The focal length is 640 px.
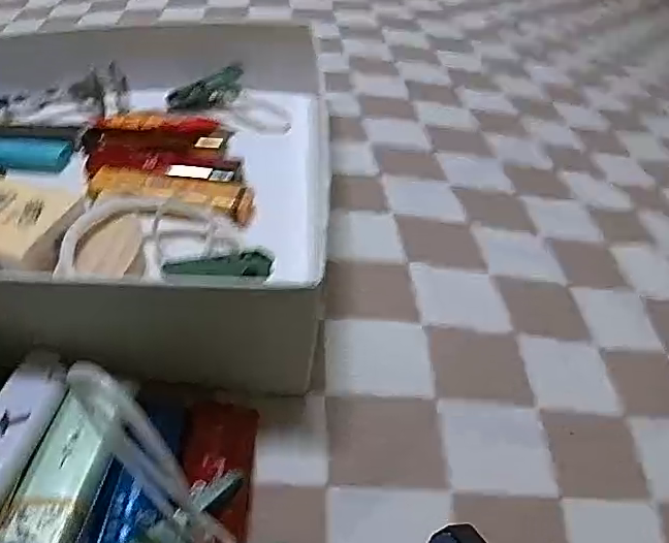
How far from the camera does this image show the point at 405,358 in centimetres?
23.6

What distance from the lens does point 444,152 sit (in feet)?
1.220

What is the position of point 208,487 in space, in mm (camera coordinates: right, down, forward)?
(-33, 60, 166)

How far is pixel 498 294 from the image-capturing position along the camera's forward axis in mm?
271

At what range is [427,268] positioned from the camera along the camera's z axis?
280 millimetres

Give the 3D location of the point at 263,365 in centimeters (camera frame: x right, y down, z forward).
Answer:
(-2.3, 3.1, 20.5)

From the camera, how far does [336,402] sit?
21.7 cm

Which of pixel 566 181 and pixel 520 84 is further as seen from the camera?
pixel 520 84

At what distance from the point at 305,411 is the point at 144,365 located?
0.057 m

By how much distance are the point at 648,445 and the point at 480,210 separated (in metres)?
0.149

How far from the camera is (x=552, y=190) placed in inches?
13.95

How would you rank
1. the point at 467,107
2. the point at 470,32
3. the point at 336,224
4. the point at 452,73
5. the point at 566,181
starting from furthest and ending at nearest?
1. the point at 470,32
2. the point at 452,73
3. the point at 467,107
4. the point at 566,181
5. the point at 336,224

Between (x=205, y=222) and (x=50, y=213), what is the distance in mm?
68

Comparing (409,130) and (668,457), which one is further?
(409,130)

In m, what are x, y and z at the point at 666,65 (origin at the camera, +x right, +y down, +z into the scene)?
(0.366, -0.221, 0.591)

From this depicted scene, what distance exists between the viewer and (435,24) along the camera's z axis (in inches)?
22.71

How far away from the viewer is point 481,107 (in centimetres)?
43.5

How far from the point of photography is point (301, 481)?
0.627ft

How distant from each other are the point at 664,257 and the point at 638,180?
3.37 inches

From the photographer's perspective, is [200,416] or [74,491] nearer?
[74,491]

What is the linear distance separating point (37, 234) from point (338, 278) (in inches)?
4.89

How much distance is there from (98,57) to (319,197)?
0.251m

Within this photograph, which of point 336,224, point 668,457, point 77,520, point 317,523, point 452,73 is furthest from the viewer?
point 452,73
